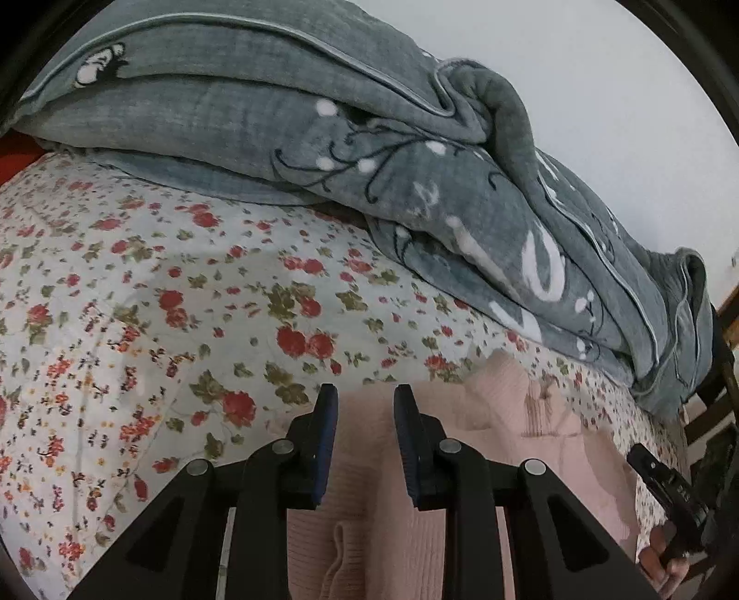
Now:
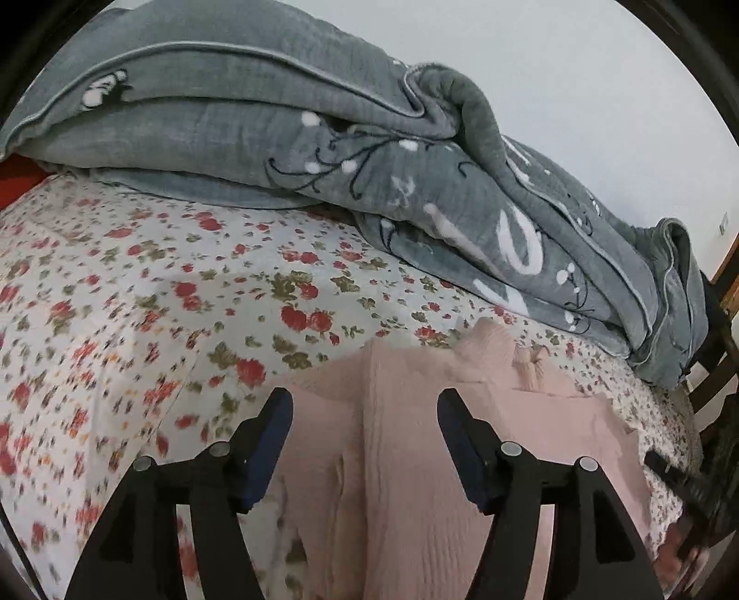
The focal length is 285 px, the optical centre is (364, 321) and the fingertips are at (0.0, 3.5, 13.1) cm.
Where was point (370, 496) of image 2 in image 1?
[370, 572]
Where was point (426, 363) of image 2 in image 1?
[434, 399]
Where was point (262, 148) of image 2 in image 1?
[268, 136]
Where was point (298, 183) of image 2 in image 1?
[307, 180]
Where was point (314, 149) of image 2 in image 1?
[328, 142]
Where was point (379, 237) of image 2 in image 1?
[392, 245]
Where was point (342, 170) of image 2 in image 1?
[358, 168]
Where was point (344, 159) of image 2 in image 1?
[362, 156]
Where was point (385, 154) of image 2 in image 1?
[409, 156]
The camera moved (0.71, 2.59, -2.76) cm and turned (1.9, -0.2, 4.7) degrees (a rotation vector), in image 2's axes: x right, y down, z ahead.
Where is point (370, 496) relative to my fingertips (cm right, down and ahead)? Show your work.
In image 1: (370, 572)
Lens distortion: too large to triangulate
Depth by eye ≈ 12.7 cm
Right of the camera ≈ 0.3 cm
Down from the camera ≈ 9.1 cm
Offset = (right, down, depth) − fingertips = (0.3, 9.1, 12.7) − (0.0, 3.5, 13.1) = (0.3, 5.6, -0.4) cm
Between the fingers? no
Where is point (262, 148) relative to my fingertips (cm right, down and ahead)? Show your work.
In image 1: (268, 136)
Lens distortion: too large to triangulate
Depth by eye ≈ 22.0 cm
Right of the camera ≈ -9.7 cm
Down from the camera ≈ -16.3 cm
Offset = (right, down, depth) − fingertips = (-9.7, -16.3, 22.0) − (0.0, 3.5, 13.1) = (-9.7, -19.8, 8.9) cm
Between the fingers? no
